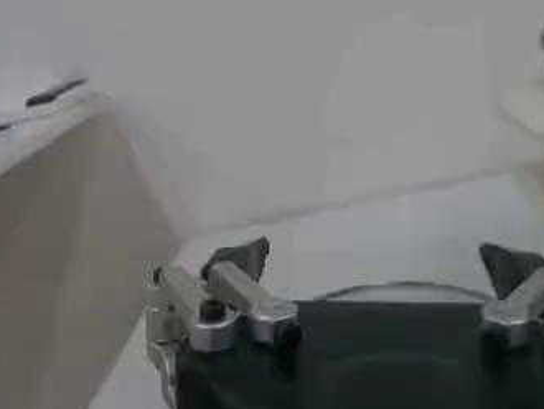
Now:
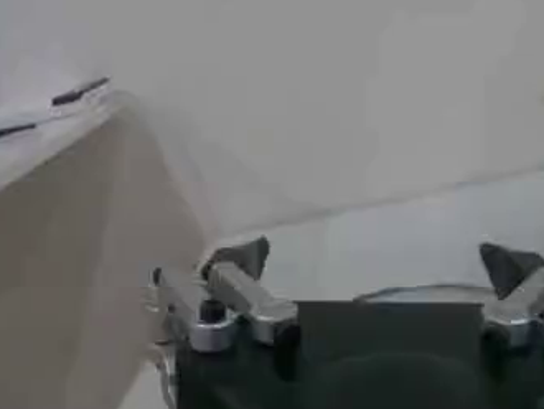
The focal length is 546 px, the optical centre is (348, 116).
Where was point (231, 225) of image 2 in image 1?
[205, 224]
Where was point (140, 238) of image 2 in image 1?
[114, 238]
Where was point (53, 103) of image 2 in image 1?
[28, 103]
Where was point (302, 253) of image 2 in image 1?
[275, 252]
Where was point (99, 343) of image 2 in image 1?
[72, 343]
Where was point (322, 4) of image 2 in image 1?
[296, 9]
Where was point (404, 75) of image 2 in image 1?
[375, 79]
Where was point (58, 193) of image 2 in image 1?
[31, 193]
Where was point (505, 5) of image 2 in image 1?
[472, 14]
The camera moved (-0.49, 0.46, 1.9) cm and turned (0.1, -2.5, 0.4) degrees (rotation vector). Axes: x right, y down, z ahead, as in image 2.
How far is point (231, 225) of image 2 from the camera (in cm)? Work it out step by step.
In image 1: (205, 224)
Lens distortion: small
Without the rotation = (205, 224) rotated by (-0.1, 2.5, -0.4) degrees = (231, 225)
Parallax in x = 231 - 231 = 0 px, too small to triangulate
Depth ~ 72.3 cm
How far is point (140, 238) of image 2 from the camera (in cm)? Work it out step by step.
In image 1: (114, 238)
Lens distortion: small
Without the rotation = (114, 238) rotated by (-0.1, 2.5, -0.4) degrees = (142, 238)
Parallax in x = 142 - 140 = 2 px, too small to triangulate
Depth ~ 73.9 cm
